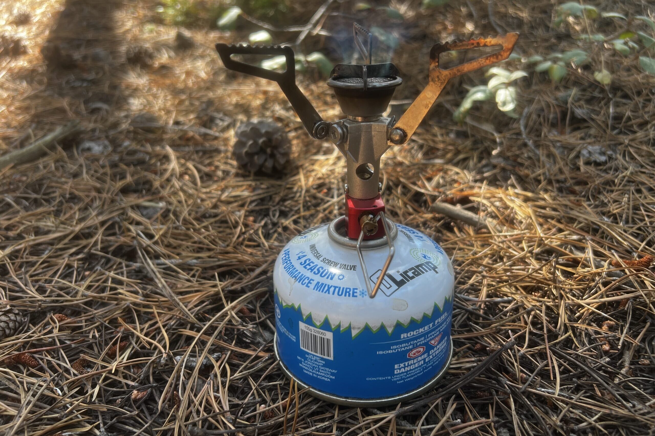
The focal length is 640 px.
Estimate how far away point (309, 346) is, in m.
0.376
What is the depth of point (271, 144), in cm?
61.9
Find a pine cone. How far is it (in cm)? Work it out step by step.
Location: (261, 147)
Edges: (236, 129), (286, 164)
Span in the image = √((286 − 236)² + (164 − 129)²) = 61 px
Actual span ≈ 5.9 cm
Depth = focal length × actual span ÷ span in the image = 640 × 5.9 ÷ 61 = 61.9 cm
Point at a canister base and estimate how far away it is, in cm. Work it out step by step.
Location: (366, 400)
Edges: (282, 371), (438, 381)
Span in the image = √((438 − 282)² + (381 − 371)²) = 156 px
Actual span ≈ 9.3 cm
Depth = focal length × actual span ÷ span in the image = 640 × 9.3 ÷ 156 = 38.2 cm
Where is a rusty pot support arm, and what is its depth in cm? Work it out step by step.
Location: (443, 78)
Edges: (388, 141), (515, 33)
Span in the image = √((515 − 388)² + (141 − 33)²) = 167 px
Actual span ≈ 9.2 cm
Depth = focal length × actual span ÷ span in the image = 640 × 9.2 ÷ 167 = 35.3 cm
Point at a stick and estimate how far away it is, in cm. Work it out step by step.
Location: (460, 215)
Edges: (431, 205), (489, 225)
Span in the image = √((489 − 431)² + (225 − 205)²) = 61 px
Actual span ≈ 5.1 cm
Depth = focal length × actual span ÷ span in the image = 640 × 5.1 ÷ 61 = 53.5 cm
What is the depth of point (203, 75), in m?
0.870
